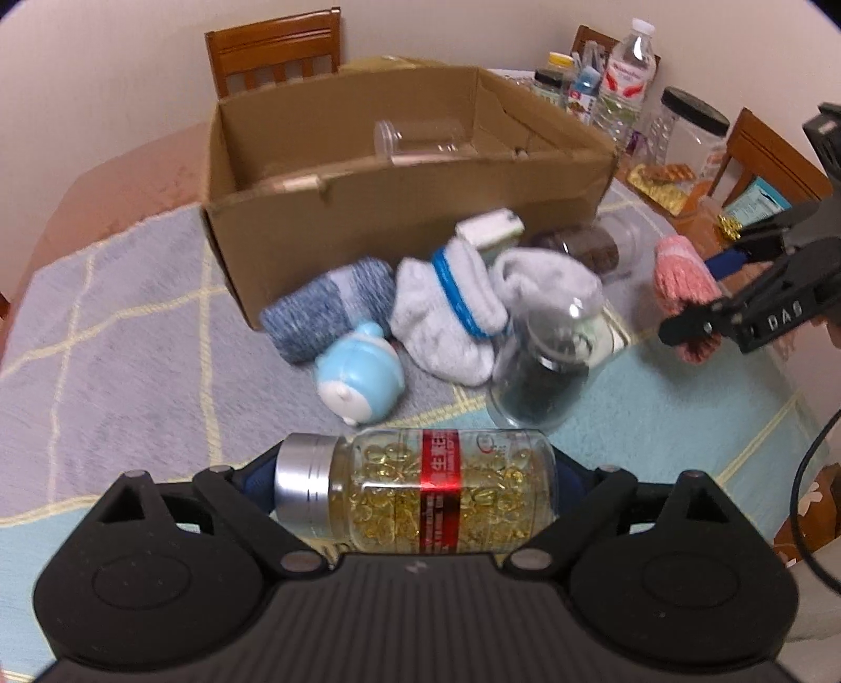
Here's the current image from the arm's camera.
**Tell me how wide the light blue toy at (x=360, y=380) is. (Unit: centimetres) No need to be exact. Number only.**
5

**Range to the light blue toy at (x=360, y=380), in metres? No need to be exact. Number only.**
0.19

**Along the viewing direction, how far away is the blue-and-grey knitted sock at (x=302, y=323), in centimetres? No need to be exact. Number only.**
21

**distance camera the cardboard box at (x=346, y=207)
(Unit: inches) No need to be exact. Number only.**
8

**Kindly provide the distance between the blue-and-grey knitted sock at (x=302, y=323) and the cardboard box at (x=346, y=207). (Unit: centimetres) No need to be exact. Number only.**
7

